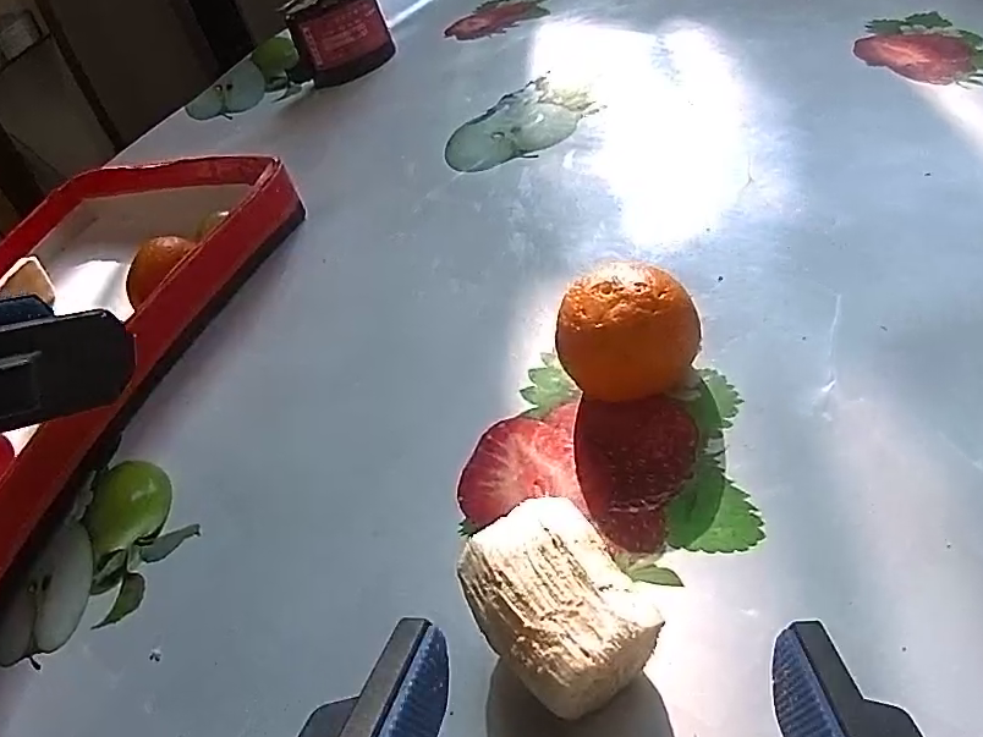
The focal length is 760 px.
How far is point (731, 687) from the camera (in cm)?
13.8
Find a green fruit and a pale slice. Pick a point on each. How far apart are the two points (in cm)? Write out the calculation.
Green fruit: pixel (133, 496), depth ≈ 21.0 cm
Pale slice: pixel (555, 606), depth ≈ 13.0 cm
Difference in the image plane ≈ 14.5 cm
Depth difference = 21.0 - 13.0 = 8.0 cm
Total distance = √(difference in the image plane² + depth difference²) = √(14.5² + 8.0²) = 16.6 cm
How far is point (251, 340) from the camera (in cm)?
24.8
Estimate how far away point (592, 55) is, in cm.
33.8
